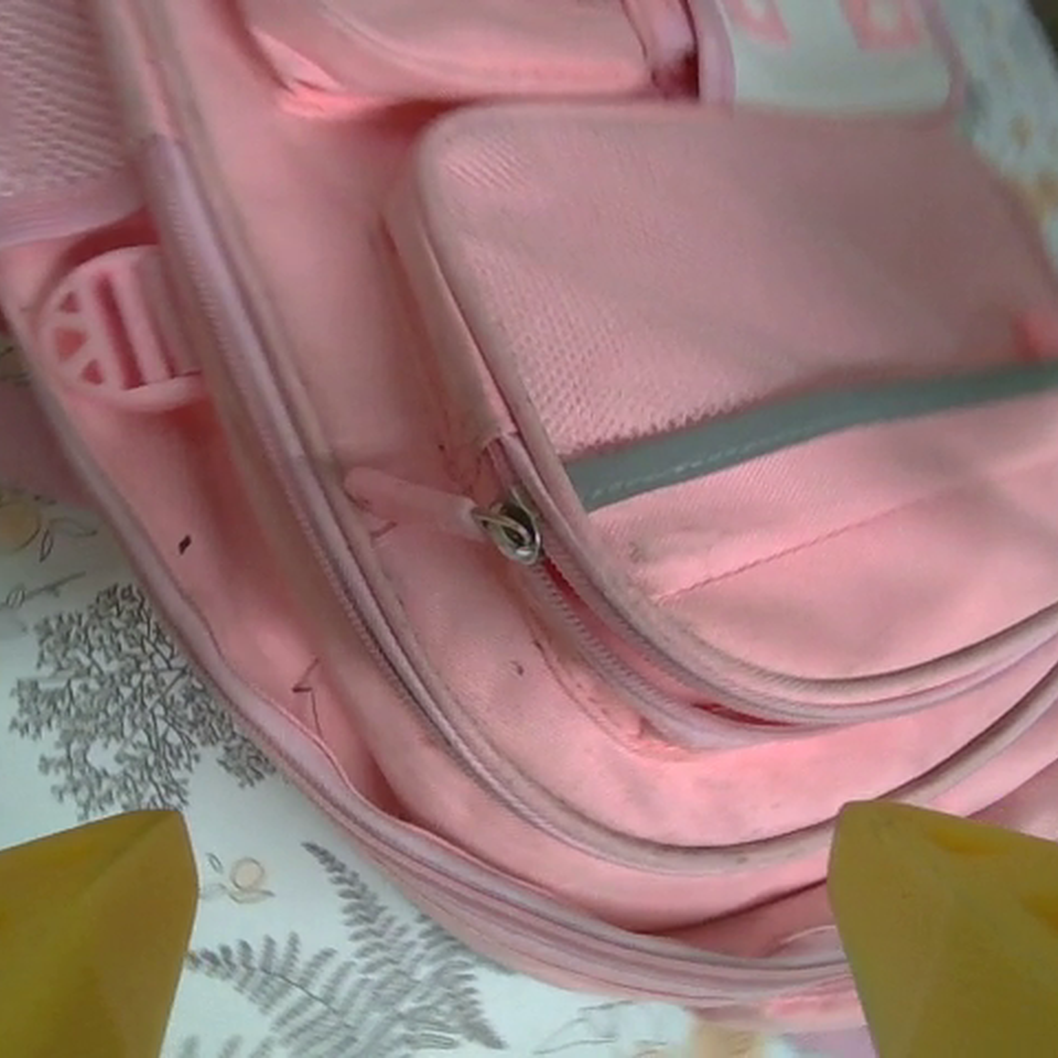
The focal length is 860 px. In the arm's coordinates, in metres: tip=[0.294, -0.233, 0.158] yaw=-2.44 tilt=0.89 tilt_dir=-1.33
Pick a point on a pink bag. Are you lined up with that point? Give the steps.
Pink bag: at (576, 397)
Where the gripper would land if it went straight down: (240, 830)
Gap right in the picture ≈ 0.031 m
Gap up in the picture ≈ 0.076 m
Picture right, in the arm's axes = (cos(yaw), sin(yaw)) = (cos(-2.44), sin(-2.44)) = (-0.764, -0.645)
Picture up, in the arm's axes = (-sin(yaw), cos(yaw)) = (0.645, -0.764)
Move = gap right × picture right + gap up × picture up = 0.031 × (-0.764, -0.645) + 0.076 × (0.645, -0.764) = (0.025, -0.078) m
Target = tip + move = (0.294, -0.233) + (0.025, -0.078) = (0.319, -0.311) m
Length of the move = √(0.025² + (-0.078)²) = 0.082 m
Lined up (within 0.02 m)? 0.082 ≥ 0.02, so no
